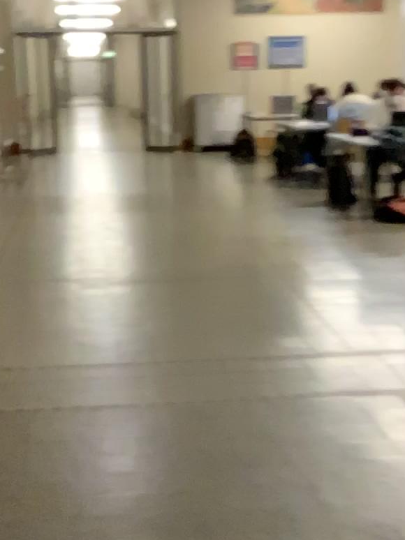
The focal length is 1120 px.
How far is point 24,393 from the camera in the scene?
488cm

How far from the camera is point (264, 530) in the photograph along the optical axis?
11.3 ft

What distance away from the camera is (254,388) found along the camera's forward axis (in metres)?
4.92

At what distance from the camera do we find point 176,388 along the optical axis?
4.93 meters

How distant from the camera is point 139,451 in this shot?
164 inches
